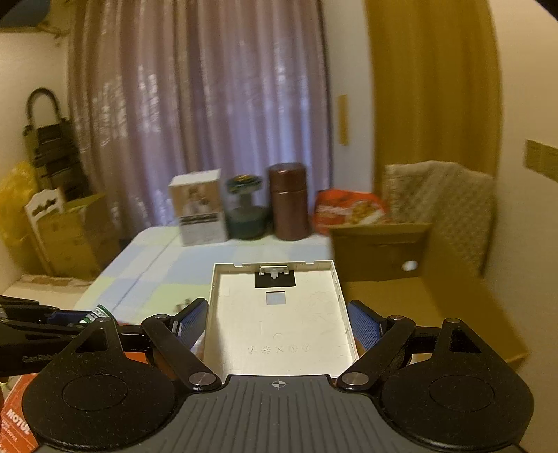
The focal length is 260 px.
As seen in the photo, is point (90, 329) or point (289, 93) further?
point (289, 93)

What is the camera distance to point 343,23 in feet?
2.43

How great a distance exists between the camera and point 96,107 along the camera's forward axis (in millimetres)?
1342

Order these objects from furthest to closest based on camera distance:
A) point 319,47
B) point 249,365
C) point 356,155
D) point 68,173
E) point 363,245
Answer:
1. point 68,173
2. point 319,47
3. point 356,155
4. point 363,245
5. point 249,365

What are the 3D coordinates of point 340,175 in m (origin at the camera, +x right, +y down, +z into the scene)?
(0.308, -0.329, 1.238)

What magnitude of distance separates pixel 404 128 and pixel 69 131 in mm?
2186

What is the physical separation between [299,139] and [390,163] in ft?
2.84

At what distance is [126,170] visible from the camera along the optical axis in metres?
1.56

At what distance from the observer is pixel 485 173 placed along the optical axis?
673 millimetres

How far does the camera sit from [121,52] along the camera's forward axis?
45.39 inches

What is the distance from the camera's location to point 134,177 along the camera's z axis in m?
1.58

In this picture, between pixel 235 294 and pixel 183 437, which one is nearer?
pixel 183 437

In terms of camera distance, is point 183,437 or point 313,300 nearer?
point 183,437

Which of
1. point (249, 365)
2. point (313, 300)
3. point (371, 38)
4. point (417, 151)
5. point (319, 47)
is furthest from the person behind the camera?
point (319, 47)

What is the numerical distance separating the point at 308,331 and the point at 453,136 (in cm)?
82.0

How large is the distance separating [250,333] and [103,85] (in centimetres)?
199.6

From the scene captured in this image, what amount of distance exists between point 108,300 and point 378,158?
0.80 m

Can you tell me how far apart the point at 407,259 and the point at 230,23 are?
1565 millimetres

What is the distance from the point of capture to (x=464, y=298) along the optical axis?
32.4cm

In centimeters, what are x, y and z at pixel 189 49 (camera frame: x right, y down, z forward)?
(-52.3, -113.8, 117.7)

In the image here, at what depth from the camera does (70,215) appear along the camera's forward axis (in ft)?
3.18

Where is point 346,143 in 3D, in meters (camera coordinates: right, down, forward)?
(0.282, -0.412, 1.014)

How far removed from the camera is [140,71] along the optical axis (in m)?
1.24
